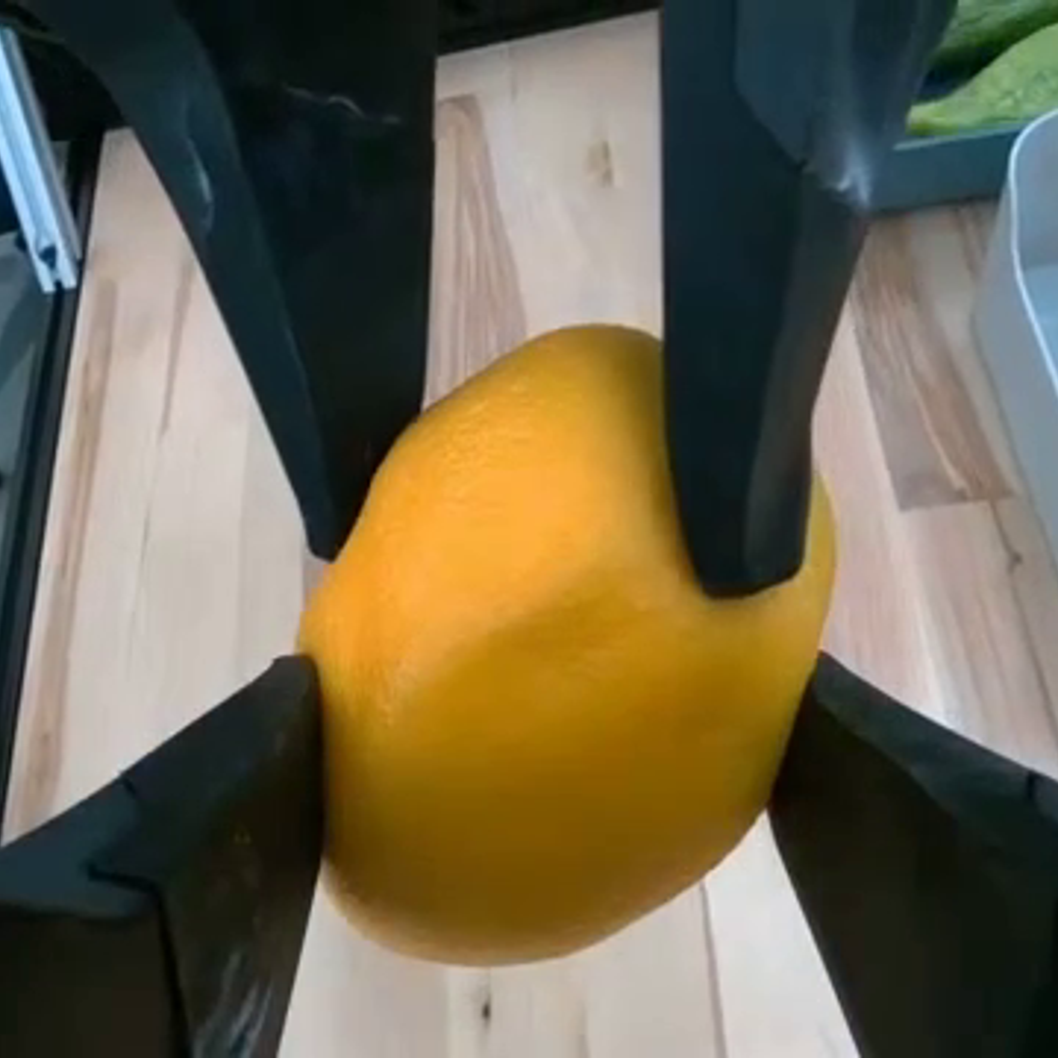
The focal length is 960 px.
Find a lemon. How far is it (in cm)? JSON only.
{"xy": [562, 700], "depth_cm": 8.6}
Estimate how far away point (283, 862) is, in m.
0.083
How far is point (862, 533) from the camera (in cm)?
35.6
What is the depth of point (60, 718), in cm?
39.8
